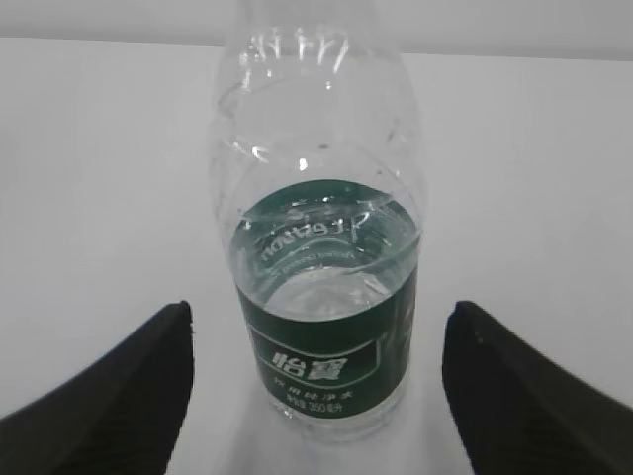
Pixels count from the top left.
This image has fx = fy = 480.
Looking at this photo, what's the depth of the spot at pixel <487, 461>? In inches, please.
4 inches
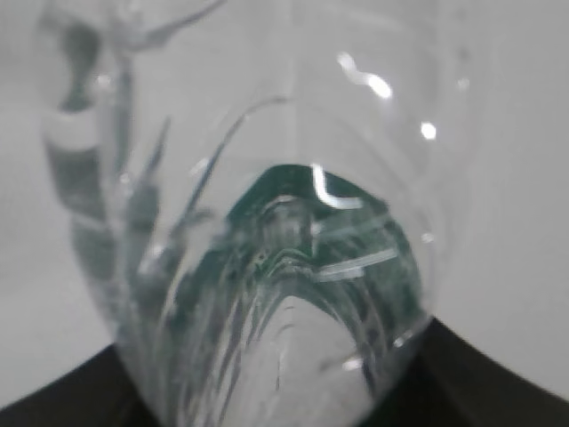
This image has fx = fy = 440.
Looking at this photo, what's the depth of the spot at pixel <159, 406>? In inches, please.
3 inches
